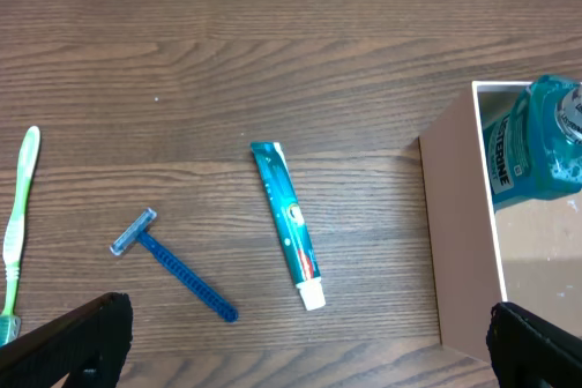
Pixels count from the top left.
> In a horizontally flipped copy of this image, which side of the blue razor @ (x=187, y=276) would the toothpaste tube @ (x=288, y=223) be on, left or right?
Left.
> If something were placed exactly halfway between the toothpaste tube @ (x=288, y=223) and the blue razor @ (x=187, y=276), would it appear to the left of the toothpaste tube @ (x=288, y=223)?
Yes.
